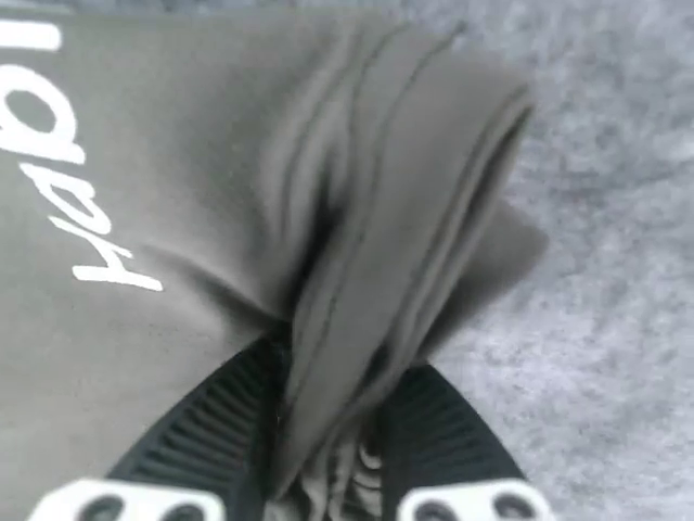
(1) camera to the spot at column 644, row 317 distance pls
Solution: around 12 cm
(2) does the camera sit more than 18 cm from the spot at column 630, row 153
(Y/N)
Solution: N
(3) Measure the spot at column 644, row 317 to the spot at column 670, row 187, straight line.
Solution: around 3 cm
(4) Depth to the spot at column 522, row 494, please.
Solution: around 8 cm
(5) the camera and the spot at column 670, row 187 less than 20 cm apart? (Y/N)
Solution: Y
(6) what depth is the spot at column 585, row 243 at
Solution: around 11 cm
